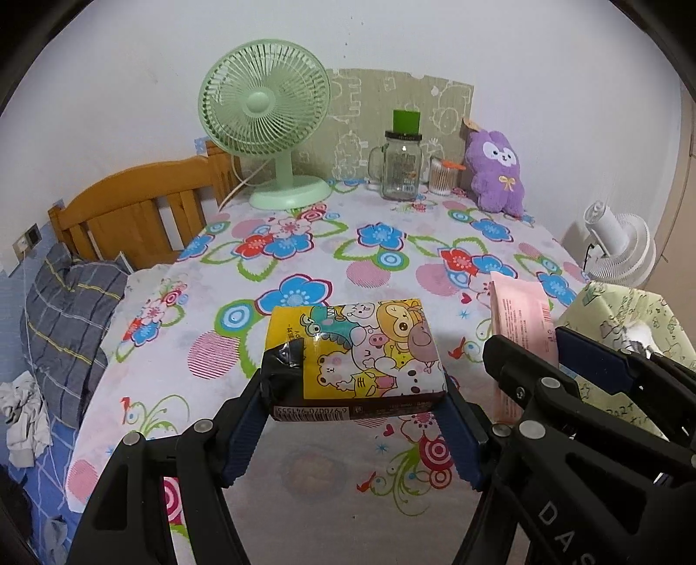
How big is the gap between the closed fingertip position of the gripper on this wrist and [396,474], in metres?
0.096

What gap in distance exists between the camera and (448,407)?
0.292 feet

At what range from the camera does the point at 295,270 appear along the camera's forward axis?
1.085ft

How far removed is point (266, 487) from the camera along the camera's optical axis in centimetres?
15.0

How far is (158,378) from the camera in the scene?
207 mm

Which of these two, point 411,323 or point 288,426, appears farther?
point 288,426

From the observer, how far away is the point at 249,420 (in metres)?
0.083

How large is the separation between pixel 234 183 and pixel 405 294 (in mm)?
529

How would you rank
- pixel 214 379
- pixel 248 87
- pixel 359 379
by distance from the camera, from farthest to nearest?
1. pixel 248 87
2. pixel 214 379
3. pixel 359 379

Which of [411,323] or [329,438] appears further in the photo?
[329,438]

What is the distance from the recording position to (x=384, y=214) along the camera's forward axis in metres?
0.453

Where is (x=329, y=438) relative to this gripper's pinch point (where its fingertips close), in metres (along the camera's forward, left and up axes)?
(0.051, 0.015, -0.065)

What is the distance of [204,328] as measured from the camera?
0.843ft

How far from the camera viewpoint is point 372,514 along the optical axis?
0.455ft

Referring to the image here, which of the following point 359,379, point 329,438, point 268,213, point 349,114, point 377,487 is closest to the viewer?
point 359,379

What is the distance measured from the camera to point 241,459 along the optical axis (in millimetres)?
72

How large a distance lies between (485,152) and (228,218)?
55.5 cm

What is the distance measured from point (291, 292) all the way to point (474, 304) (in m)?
0.212

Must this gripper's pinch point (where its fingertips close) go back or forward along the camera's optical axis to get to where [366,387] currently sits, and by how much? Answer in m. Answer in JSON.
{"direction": "back", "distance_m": 0.032}

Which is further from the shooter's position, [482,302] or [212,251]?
[212,251]

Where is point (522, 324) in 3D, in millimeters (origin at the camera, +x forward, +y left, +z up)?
(117, -87, -11)

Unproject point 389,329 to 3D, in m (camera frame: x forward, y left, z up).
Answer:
(0.112, -0.016, -0.011)

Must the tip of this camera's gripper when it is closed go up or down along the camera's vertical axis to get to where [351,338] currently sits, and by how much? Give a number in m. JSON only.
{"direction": "up", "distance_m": 0.020}

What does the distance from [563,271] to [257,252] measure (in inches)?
19.60

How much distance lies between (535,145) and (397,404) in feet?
2.555

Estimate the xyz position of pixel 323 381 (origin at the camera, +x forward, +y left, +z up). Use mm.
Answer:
(100, 11, -30)

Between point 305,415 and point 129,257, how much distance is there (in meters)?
0.985
